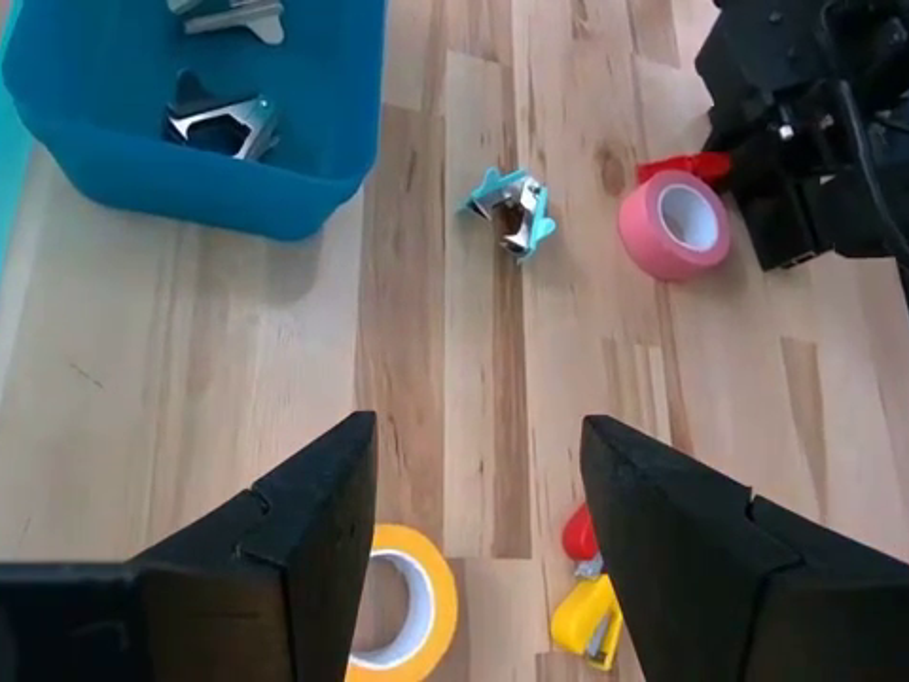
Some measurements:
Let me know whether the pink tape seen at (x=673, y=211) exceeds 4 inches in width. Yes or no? No.
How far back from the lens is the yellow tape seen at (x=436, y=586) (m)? Around 0.240 metres.
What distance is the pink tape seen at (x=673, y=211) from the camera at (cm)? Around 35.9 centimetres.
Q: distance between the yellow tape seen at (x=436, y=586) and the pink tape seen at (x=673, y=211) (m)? Around 0.253 metres.
